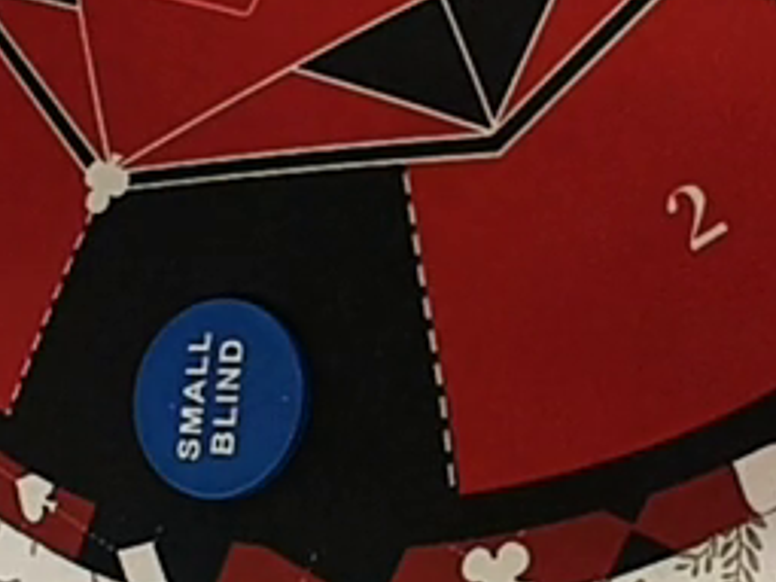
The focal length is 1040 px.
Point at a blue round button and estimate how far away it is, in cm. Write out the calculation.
Location: (220, 379)
Edge pixels: (220, 300), (220, 498)
Apparent size = 498 - 300 = 198 px
Physical size: about 4.8 cm
Distance from the camera = focal length * physical size / apparent size = 1040 * 4.8 / 198 = 25.2 cm
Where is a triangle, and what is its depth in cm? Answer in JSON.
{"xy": [497, 4], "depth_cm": 23.4}
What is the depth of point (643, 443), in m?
0.208
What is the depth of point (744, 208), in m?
0.206
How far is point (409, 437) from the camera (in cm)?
22.9
